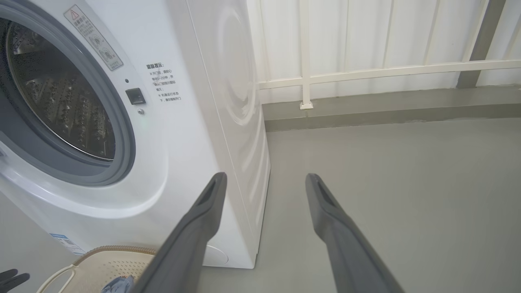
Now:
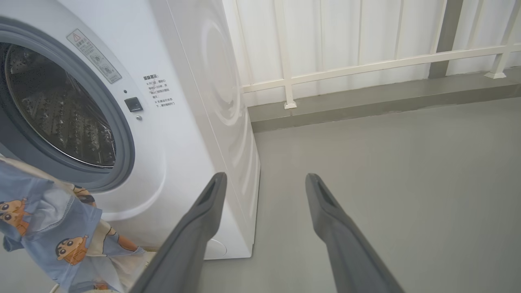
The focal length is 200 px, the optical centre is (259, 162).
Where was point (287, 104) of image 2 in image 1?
[303, 104]
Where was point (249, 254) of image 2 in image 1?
[251, 266]
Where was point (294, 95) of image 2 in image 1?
[311, 95]
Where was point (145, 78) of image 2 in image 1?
[148, 66]
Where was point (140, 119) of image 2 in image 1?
[142, 112]
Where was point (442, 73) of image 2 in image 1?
[472, 84]
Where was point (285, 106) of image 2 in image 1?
[300, 106]
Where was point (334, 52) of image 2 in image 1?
[358, 53]
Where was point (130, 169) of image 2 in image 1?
[130, 165]
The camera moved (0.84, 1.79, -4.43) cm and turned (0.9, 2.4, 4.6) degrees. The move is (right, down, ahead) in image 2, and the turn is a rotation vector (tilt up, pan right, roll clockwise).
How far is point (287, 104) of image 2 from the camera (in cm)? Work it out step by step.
Match in image 1: (303, 104)
Lens distortion: small
With the camera's turn undone = (303, 104) rotated by (-0.9, -2.4, -4.6) degrees = (290, 105)
Disparity in x = 290 - 287 = 3 px, too small to triangulate
Estimated depth ≈ 122.9 cm
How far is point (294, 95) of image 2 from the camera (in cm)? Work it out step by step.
Match in image 1: (311, 95)
Lens distortion: small
With the camera's turn undone = (311, 95) rotated by (-0.9, -2.4, -4.6) degrees = (297, 96)
Disparity in x = 297 - 294 = 3 px, too small to triangulate
Estimated depth ≈ 132.8 cm
